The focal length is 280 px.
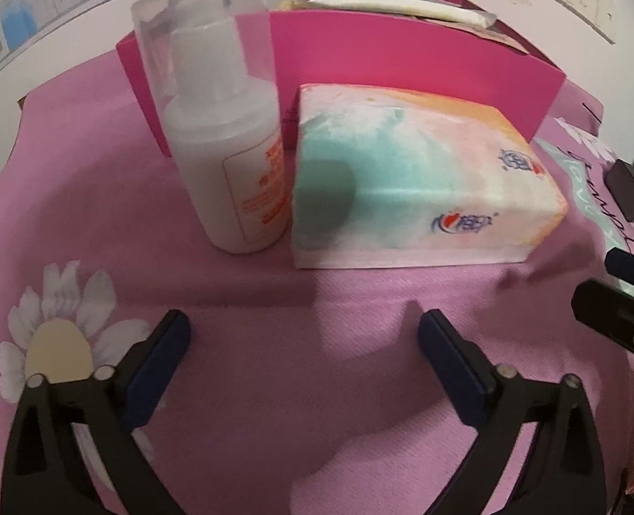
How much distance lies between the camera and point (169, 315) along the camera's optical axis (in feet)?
0.316

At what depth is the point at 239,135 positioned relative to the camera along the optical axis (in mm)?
79

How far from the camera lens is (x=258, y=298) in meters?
0.118

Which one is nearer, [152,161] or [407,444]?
[407,444]

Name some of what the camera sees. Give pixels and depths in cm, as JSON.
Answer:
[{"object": "white pump bottle", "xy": [227, 167], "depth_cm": 8.6}, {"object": "open magenta box", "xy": [405, 57], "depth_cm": 11.0}, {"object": "soft tissue pack", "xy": [414, 186], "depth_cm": 8.5}]

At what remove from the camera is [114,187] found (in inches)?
6.02

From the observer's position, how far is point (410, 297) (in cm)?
12.0

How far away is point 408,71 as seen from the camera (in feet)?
0.385

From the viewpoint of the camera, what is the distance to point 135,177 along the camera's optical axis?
15.8 centimetres

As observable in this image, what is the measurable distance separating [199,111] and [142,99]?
0.101 m

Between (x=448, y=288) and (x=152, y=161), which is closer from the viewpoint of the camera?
(x=448, y=288)

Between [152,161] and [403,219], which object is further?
[152,161]

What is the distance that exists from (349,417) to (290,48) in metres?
0.164

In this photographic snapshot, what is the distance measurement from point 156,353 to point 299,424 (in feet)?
0.188

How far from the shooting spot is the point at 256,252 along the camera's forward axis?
0.427 ft

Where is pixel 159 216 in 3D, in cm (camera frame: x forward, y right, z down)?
(14.0, -8.9, -2.2)

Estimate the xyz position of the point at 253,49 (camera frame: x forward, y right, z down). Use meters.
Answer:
(0.069, -0.019, -0.065)

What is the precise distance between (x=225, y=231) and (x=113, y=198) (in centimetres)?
10.5
